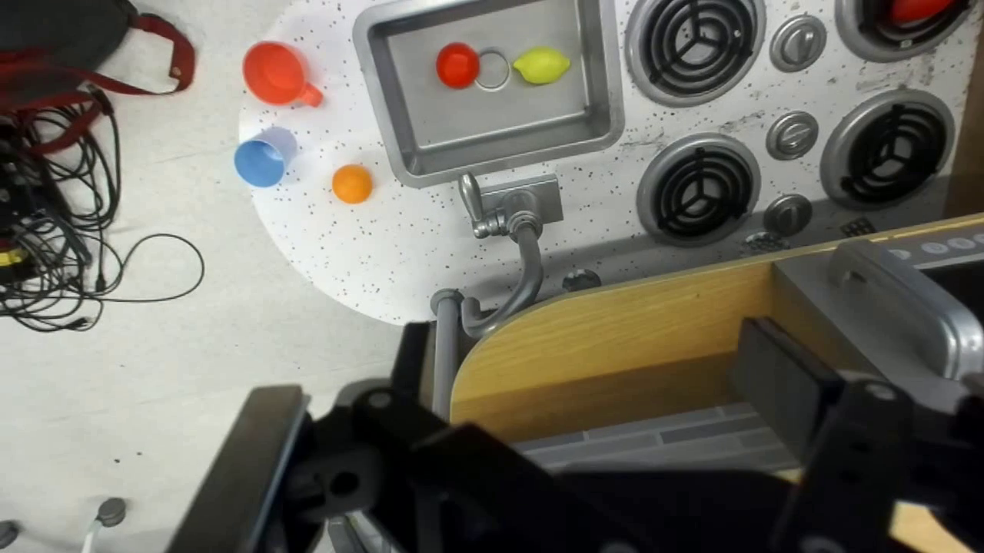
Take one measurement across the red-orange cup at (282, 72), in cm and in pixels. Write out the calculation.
True size ≈ 5.4 cm
Edges: (281, 105), (284, 44)
Apparent size = √((284 − 281)² + (105 − 44)²) = 61 px
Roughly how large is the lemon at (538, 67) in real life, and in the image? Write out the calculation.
True size ≈ 4.3 cm
Edges: (526, 80), (557, 50)
Apparent size = √((557 − 526)² + (80 − 50)²) = 43 px
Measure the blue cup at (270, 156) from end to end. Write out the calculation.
True size ≈ 6.5 cm
Edges: (239, 174), (296, 143)
Apparent size = √((296 − 239)² + (174 − 143)²) = 65 px
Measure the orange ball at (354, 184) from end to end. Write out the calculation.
True size ≈ 4.2 cm
Edges: (332, 184), (372, 184)
Apparent size = 372 − 332 = 40 px
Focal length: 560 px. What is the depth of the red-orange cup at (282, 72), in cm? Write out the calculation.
Distance from the camera = focal length × true size ÷ apparent size = 560 × 5.4 ÷ 61 = 49.6 cm
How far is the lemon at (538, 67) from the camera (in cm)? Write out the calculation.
Distance from the camera = focal length × true size ÷ apparent size = 560 × 4.3 ÷ 43 = 56.0 cm
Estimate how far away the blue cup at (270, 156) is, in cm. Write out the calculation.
Distance from the camera = focal length × true size ÷ apparent size = 560 × 6.5 ÷ 65 = 56.0 cm
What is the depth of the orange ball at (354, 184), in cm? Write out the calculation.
Distance from the camera = focal length × true size ÷ apparent size = 560 × 4.2 ÷ 40 = 58.8 cm
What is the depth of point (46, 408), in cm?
147.8
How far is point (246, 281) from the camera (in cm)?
130.5
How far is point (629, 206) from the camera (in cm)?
62.2
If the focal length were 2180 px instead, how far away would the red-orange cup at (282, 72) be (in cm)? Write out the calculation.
Distance from the camera = focal length × true size ÷ apparent size = 2180 × 5.4 ÷ 61 = 193.0 cm
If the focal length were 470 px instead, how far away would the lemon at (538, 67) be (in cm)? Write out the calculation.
Distance from the camera = focal length × true size ÷ apparent size = 470 × 4.3 ÷ 43 = 47.0 cm
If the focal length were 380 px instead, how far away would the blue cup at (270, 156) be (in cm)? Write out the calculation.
Distance from the camera = focal length × true size ÷ apparent size = 380 × 6.5 ÷ 65 = 38.0 cm
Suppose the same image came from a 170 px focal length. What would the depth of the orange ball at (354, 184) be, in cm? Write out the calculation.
Distance from the camera = focal length × true size ÷ apparent size = 170 × 4.2 ÷ 40 = 17.9 cm
